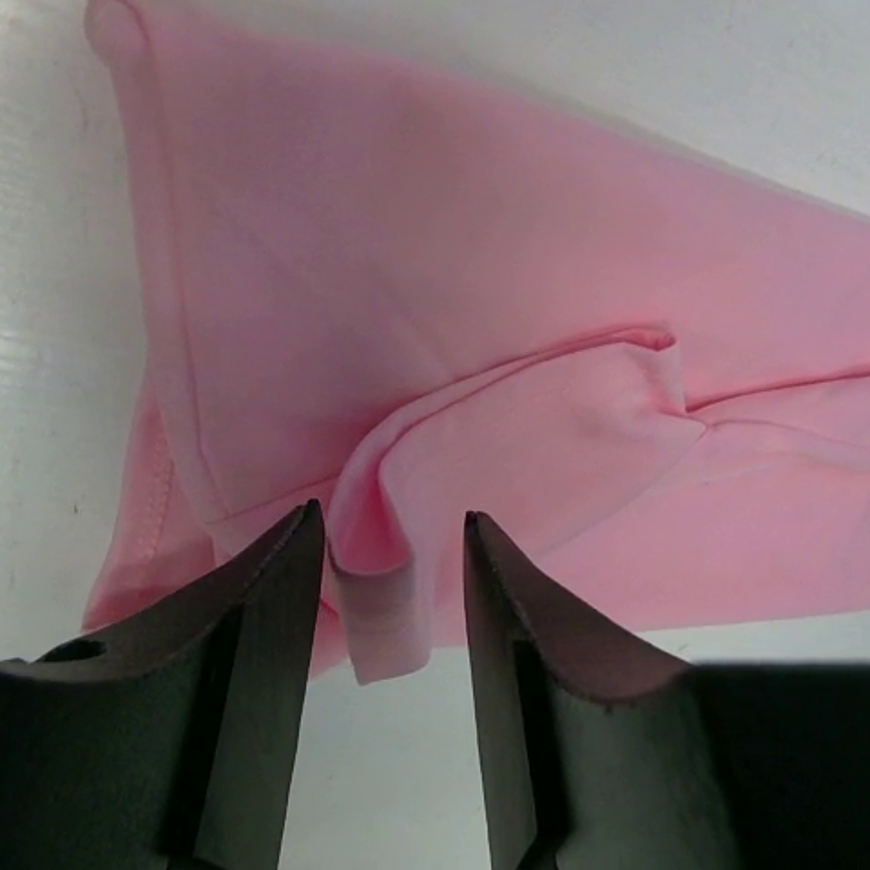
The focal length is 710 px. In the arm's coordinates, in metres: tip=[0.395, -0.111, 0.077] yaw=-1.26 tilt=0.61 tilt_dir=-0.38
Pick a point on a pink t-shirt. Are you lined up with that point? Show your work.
Pink t-shirt: pixel (568, 347)
Going straight down, the gripper lands at: (316, 427)
Offset right in the image ≈ 0.079 m
Offset up in the image ≈ 0.014 m
Image right, in the arm's axes = (cos(yaw), sin(yaw)) = (cos(-1.26), sin(-1.26)) = (0.306, -0.952)
Image up, in the arm's axes = (-sin(yaw), cos(yaw)) = (0.952, 0.306)
Move = offset right × image right + offset up × image up = 0.079 × (0.306, -0.952) + 0.014 × (0.952, 0.306) = (0.038, -0.071) m
New position = tip + move = (0.395, -0.111) + (0.038, -0.071) = (0.433, -0.182) m
Length of the move = √(0.038² + (-0.071)²) = 0.081 m
Lined up (within 0.02 m)? 0.081 ≥ 0.02, so no
